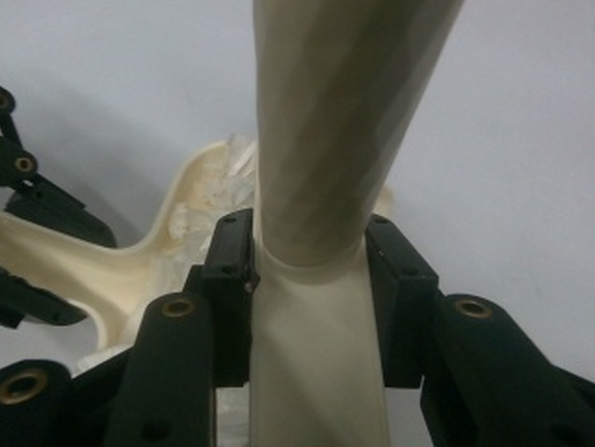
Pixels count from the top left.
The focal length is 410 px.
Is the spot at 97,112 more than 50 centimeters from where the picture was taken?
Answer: No
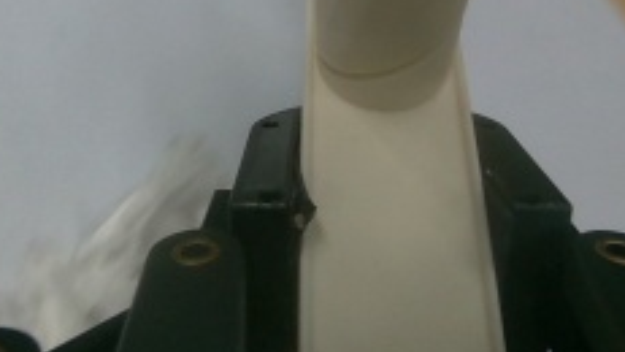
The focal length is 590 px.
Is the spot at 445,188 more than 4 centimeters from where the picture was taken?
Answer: Yes
